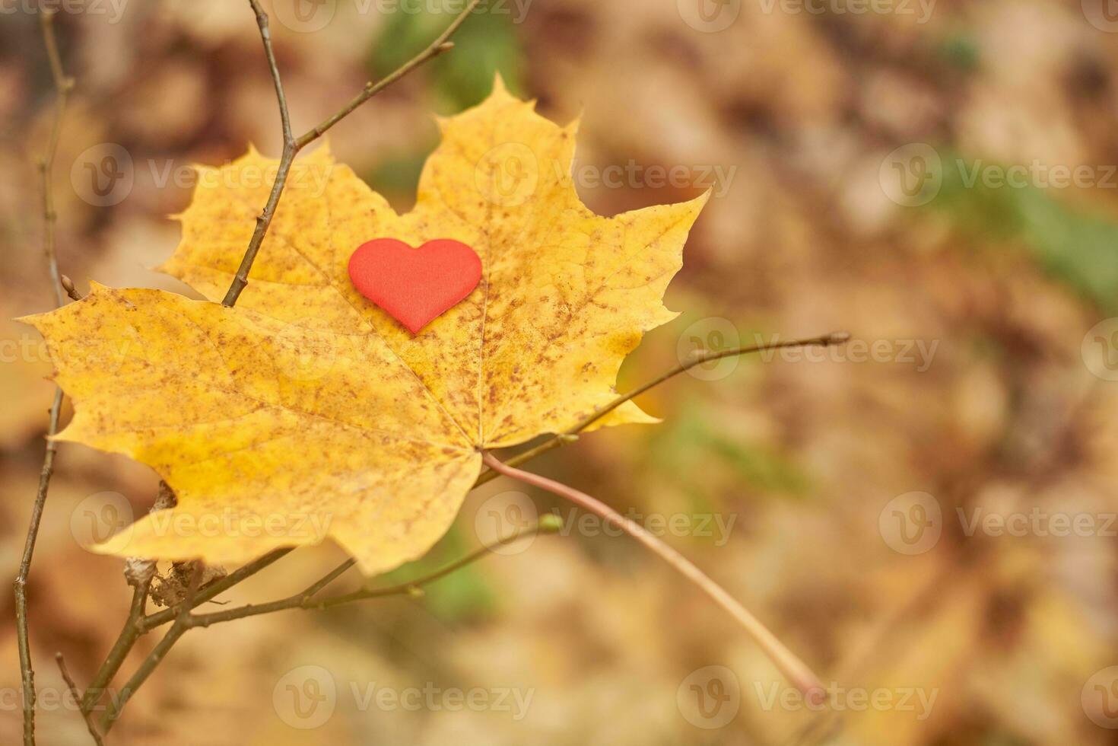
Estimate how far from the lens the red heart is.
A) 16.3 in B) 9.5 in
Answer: B
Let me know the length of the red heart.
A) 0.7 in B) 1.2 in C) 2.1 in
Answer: B
